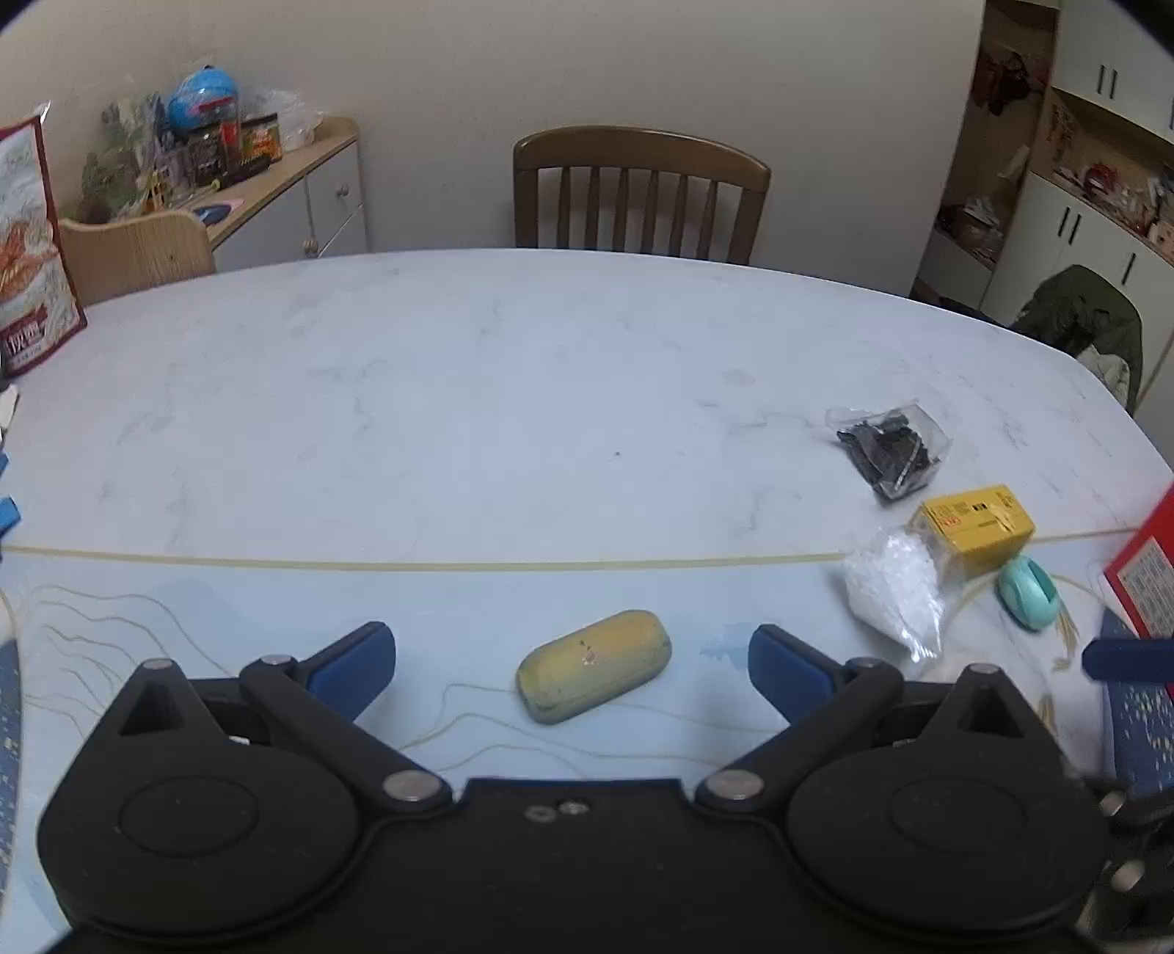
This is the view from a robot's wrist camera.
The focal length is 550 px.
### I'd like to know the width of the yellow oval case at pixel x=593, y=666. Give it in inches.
1.0

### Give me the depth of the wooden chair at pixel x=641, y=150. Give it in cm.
79.1

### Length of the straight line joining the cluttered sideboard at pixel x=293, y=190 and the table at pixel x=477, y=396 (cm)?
55.7

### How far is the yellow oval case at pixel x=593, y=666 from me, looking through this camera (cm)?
16.5

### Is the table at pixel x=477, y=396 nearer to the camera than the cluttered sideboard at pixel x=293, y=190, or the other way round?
table

